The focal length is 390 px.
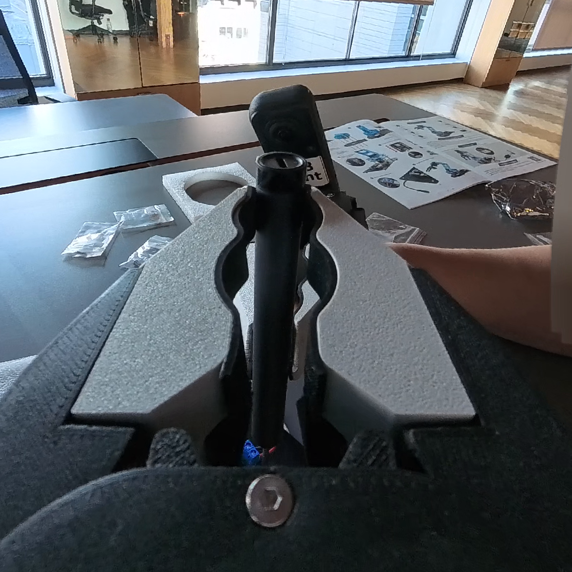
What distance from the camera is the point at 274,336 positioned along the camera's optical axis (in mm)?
156

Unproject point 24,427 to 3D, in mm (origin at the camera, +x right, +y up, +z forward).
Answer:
(-42, -21, 66)

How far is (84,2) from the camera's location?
224.1 centimetres

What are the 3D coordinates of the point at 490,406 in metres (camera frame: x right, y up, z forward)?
(0.034, -0.019, 0.069)

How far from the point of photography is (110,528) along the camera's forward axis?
0.05m

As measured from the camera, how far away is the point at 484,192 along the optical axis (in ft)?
2.00

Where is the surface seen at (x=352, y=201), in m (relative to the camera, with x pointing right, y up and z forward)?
(0.049, 0.066, 0.283)

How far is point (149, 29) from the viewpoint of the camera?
2549mm

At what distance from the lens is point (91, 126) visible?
1579 millimetres

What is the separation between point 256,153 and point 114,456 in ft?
2.06

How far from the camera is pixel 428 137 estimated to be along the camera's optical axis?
2.530ft

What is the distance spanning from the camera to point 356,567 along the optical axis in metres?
0.05

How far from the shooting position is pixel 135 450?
6.6cm
